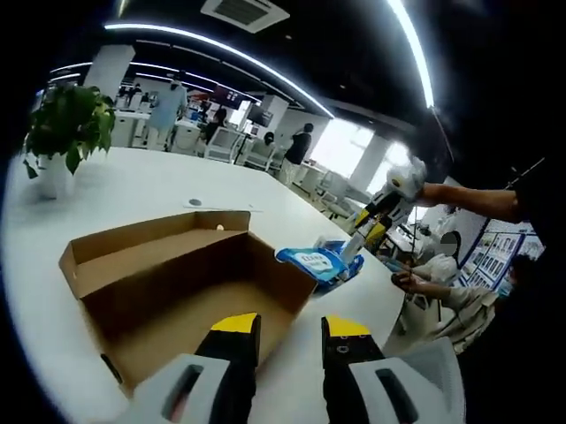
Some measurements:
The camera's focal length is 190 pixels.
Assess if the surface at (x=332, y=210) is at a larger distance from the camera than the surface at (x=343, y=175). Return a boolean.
false

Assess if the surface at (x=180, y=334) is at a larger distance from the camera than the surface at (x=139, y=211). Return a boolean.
false

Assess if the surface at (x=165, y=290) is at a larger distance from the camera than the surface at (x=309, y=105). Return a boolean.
false

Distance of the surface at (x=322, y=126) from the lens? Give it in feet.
15.8 feet

